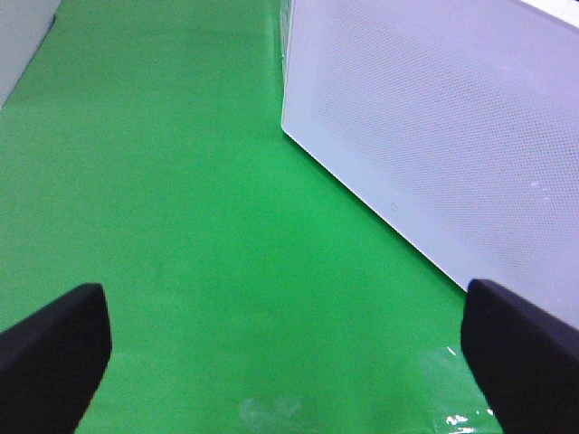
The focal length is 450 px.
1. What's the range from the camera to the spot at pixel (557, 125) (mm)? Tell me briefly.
The distance from the camera to the spot at pixel (557, 125) is 278 mm.
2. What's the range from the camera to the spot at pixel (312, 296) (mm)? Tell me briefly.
The distance from the camera to the spot at pixel (312, 296) is 393 mm.
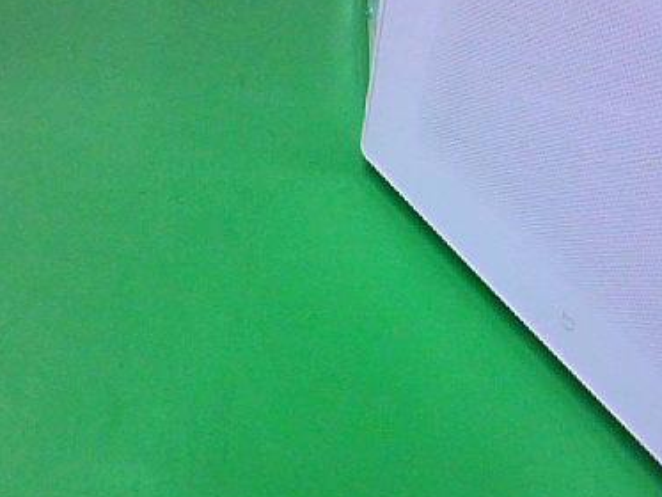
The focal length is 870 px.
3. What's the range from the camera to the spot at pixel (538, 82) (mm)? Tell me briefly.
The distance from the camera to the spot at pixel (538, 82) is 387 mm.
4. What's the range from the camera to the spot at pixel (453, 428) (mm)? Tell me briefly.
The distance from the camera to the spot at pixel (453, 428) is 417 mm.
